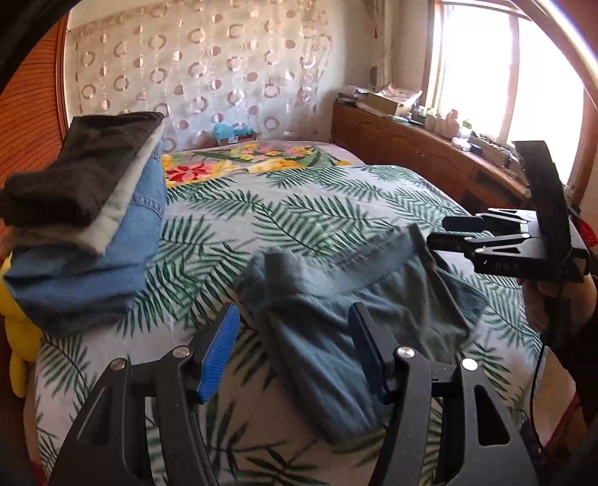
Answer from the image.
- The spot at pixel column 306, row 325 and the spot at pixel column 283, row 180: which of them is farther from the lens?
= spot at pixel column 283, row 180
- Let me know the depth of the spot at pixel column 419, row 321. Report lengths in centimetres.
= 16.4
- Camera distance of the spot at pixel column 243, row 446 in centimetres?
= 10.8
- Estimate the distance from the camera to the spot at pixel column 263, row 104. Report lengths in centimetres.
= 174.5
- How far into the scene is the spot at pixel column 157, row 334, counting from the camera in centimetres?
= 16.2
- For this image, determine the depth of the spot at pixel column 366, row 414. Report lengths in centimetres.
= 11.3
